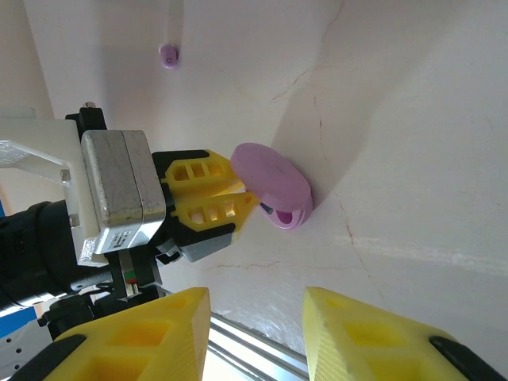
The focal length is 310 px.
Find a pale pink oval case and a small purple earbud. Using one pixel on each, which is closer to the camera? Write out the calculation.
Pale pink oval case: pixel (268, 175), depth ≈ 19.5 cm
Small purple earbud: pixel (168, 51), depth ≈ 29.2 cm
Depths: 19.5 < 29.2
Answer: pale pink oval case
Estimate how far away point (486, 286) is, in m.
0.158
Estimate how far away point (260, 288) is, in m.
0.293
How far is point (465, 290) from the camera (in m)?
0.166
